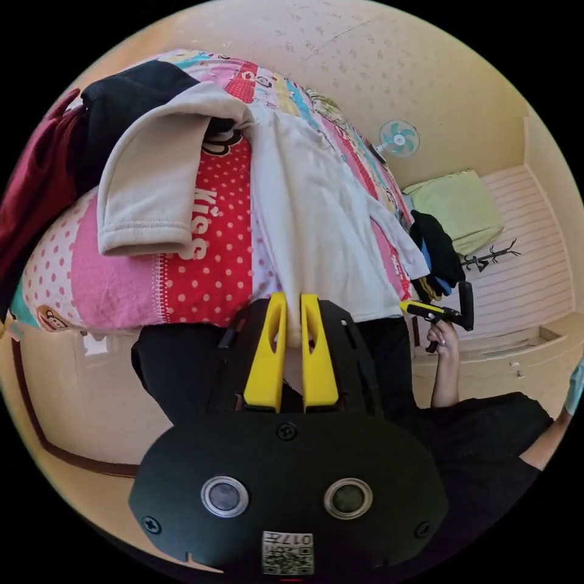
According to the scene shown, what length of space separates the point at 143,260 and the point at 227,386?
0.565ft

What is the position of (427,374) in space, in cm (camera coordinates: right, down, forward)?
(123.0, 70.2, 119.3)

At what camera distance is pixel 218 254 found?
0.194 metres

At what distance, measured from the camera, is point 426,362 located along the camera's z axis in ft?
5.180

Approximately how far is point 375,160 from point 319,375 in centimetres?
161.6

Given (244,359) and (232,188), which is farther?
(232,188)

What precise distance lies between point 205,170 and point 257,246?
15.1 cm

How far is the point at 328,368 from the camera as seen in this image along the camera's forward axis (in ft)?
0.242

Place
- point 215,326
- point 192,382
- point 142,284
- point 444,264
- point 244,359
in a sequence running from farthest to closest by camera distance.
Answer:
point 444,264
point 215,326
point 192,382
point 142,284
point 244,359

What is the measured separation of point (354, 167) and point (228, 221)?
754 mm

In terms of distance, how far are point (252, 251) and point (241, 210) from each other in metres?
0.066

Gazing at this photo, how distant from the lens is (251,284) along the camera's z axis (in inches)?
8.62

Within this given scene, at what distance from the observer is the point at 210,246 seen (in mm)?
189

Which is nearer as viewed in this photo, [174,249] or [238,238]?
[174,249]

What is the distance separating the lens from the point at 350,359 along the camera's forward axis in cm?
7.7

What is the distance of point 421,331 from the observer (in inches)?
86.57

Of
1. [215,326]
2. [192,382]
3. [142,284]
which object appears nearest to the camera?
[142,284]

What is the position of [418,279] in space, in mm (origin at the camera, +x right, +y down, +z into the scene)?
(601, -87, 699)

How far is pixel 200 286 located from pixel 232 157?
0.794 ft

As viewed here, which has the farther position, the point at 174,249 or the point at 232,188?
the point at 232,188

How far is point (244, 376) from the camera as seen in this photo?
0.225ft

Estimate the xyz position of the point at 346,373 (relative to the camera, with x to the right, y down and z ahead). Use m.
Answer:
(0.024, 0.034, 0.071)

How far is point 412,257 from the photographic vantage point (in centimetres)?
61.6
